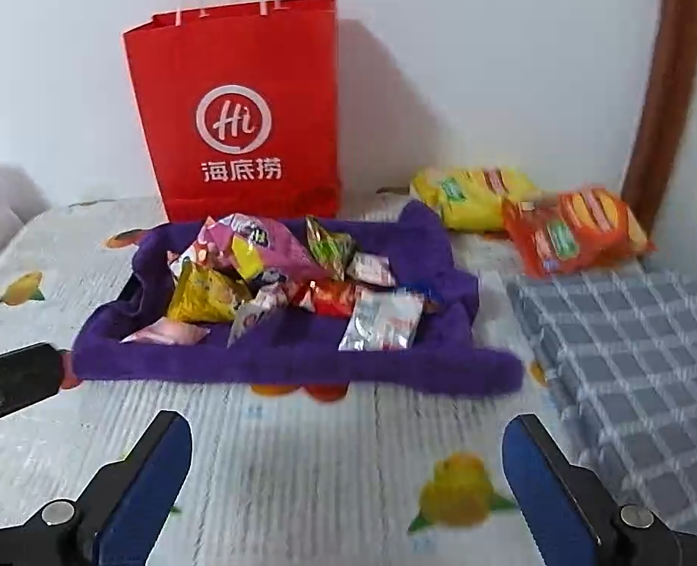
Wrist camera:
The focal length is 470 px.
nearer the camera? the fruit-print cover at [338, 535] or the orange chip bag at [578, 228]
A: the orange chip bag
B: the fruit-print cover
B
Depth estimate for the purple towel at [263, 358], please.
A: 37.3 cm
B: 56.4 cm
A
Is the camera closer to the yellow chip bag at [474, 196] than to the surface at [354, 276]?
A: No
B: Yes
A
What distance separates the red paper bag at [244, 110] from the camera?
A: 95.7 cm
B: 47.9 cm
B
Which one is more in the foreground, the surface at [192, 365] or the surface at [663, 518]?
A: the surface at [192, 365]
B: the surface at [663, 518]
B
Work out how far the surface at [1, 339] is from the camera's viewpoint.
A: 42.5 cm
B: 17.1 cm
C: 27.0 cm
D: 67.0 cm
A
